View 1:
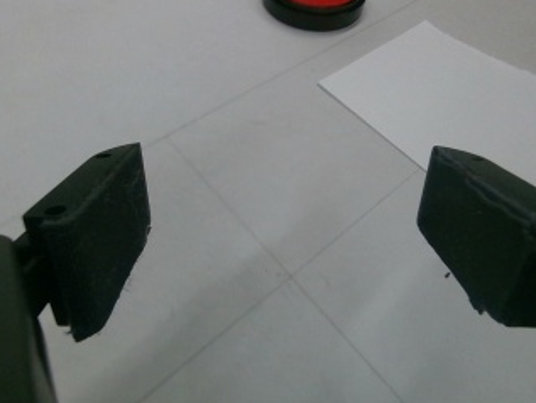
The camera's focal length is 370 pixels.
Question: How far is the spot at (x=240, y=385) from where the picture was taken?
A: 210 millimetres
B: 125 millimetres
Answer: B

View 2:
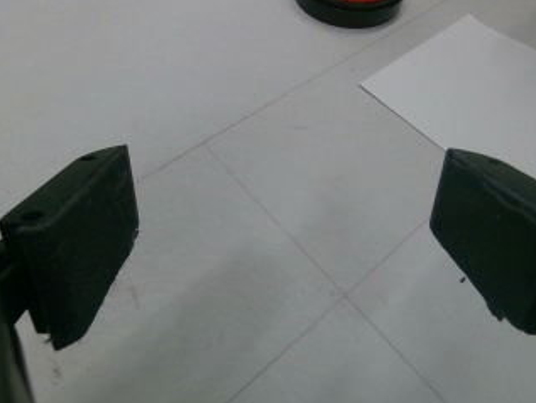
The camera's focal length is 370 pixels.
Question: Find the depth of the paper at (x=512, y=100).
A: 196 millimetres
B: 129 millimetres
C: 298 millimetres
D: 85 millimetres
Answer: A

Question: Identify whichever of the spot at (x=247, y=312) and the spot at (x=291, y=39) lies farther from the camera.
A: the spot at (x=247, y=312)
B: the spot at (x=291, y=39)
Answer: B

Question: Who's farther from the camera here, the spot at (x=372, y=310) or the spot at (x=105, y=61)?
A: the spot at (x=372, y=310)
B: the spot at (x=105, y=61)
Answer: B

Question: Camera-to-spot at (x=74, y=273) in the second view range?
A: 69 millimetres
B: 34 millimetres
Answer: A

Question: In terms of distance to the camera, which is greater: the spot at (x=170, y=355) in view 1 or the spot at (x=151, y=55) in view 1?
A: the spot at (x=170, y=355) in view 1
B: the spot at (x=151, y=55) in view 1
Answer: B

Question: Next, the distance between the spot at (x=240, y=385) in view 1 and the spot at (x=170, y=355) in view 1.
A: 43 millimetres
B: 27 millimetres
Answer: B

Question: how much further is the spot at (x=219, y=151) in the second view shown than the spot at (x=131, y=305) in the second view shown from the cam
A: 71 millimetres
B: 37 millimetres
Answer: B

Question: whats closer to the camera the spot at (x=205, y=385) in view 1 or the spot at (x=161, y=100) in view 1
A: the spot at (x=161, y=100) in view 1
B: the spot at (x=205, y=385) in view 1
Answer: B

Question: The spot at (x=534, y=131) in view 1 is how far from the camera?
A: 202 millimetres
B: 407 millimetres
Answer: A

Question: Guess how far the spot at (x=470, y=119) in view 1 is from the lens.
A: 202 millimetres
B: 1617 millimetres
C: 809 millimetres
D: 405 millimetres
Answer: A

